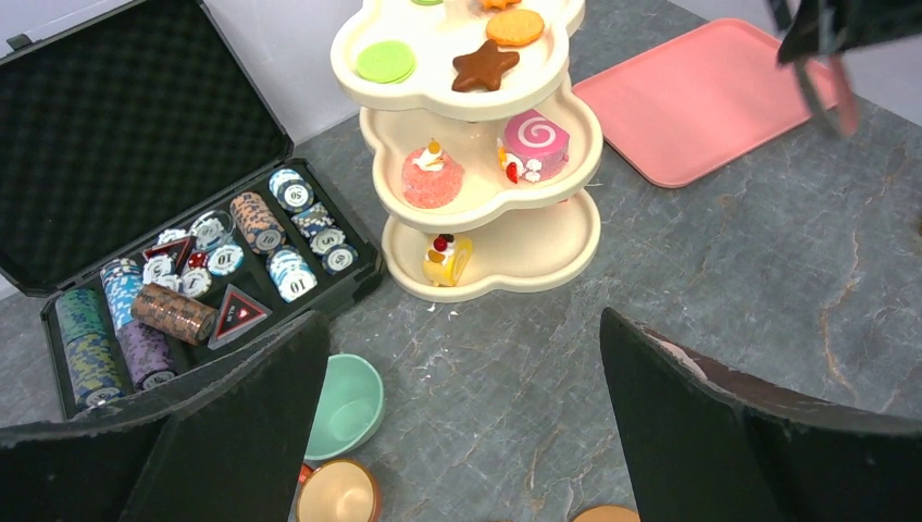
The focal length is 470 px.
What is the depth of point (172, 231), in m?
0.54
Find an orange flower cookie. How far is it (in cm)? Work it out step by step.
Location: (516, 26)
Edge pixels: (486, 27), (544, 27)
Apparent size = 544 - 486 = 58 px
Real size: about 4.3 cm
Distance from the camera = focal length * real size / apparent size = 470 * 4.3 / 58 = 34.8 cm
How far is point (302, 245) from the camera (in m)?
0.52
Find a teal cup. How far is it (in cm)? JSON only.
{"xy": [350, 408], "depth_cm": 45.4}
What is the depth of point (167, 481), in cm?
6.9
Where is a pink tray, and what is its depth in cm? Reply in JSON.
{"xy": [689, 103], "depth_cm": 61.9}
